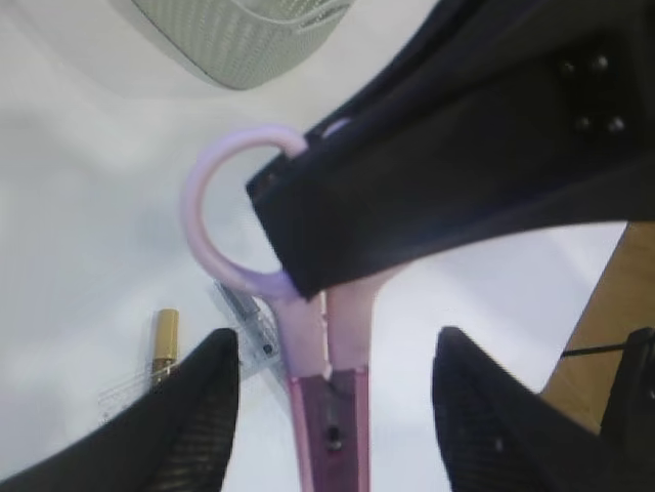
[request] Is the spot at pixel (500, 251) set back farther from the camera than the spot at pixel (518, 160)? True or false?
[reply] True
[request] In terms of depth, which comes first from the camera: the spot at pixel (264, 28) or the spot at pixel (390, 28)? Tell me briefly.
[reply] The spot at pixel (264, 28), by the look of it.
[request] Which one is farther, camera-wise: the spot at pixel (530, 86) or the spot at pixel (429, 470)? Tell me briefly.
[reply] The spot at pixel (429, 470), I'd say.
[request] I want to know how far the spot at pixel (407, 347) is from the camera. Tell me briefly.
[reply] 39 centimeters, roughly.
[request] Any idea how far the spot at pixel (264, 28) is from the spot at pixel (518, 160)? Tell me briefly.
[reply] Estimated: 32 centimeters.
